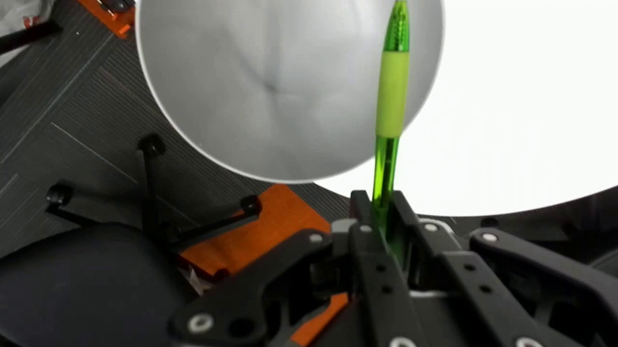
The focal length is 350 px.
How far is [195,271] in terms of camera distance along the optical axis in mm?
1194

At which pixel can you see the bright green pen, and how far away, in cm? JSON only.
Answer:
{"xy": [392, 91], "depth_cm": 12.8}

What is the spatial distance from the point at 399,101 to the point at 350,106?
13.7 centimetres

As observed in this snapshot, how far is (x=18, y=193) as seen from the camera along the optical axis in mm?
1157

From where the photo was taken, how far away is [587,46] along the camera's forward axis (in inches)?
10.63

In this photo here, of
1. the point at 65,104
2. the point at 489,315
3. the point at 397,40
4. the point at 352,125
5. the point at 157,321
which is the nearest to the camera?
the point at 489,315

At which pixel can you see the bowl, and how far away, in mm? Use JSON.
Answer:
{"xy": [284, 96], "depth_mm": 267}

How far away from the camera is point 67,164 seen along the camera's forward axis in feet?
3.655

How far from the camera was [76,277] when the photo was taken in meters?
0.757

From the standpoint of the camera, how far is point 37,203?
118.3 cm

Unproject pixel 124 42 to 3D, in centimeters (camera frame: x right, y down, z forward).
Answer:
(-49.1, -34.9, 92.9)

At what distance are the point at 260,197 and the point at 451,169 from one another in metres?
0.949

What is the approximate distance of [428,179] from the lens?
33.6 cm

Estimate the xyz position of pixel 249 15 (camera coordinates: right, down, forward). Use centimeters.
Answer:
(-4.1, -10.5, 23.2)

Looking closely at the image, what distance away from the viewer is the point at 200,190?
1201 millimetres

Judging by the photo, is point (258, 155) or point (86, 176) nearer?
point (258, 155)

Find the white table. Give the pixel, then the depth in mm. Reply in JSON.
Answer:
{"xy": [522, 121], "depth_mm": 304}

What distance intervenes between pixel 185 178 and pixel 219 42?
1.010m

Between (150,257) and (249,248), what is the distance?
1.972ft

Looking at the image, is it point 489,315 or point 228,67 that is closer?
point 489,315
